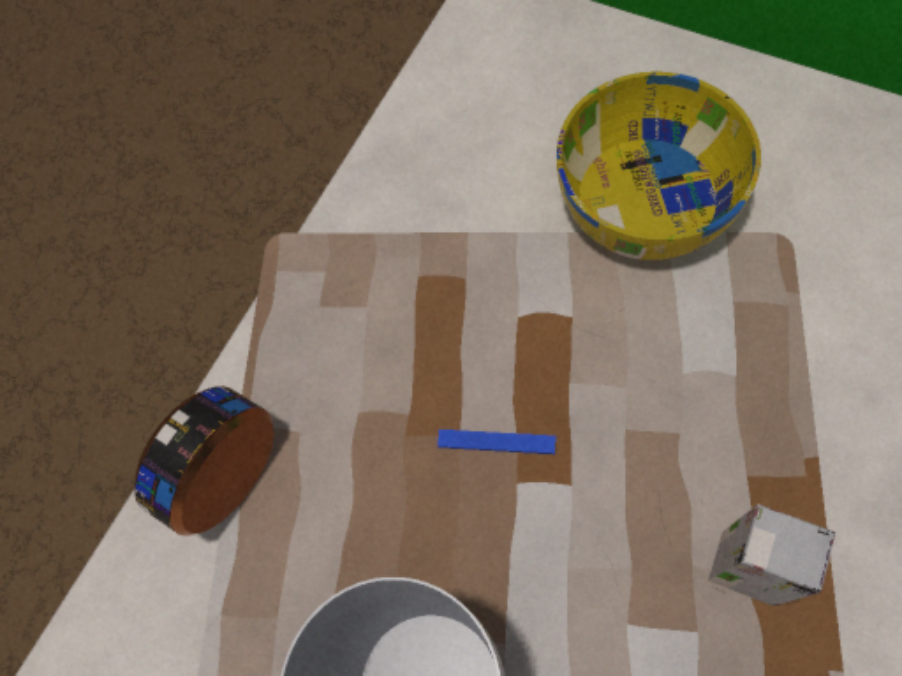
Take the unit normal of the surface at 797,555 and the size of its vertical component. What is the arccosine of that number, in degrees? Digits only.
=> 0
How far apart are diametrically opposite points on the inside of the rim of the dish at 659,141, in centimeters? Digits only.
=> 12.0
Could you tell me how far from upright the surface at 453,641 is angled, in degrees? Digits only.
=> 90
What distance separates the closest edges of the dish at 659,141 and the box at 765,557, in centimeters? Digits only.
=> 16.7
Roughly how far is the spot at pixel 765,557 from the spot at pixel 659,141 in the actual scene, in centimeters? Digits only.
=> 30.9
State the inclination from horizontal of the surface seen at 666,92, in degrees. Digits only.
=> 84
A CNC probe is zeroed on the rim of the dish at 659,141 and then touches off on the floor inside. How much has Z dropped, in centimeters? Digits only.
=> 5.1
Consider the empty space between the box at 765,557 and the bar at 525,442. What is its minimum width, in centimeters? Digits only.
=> 10.7
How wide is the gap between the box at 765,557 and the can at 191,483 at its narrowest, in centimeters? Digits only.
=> 26.8
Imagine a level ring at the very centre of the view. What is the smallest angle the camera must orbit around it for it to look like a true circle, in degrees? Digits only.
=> 23
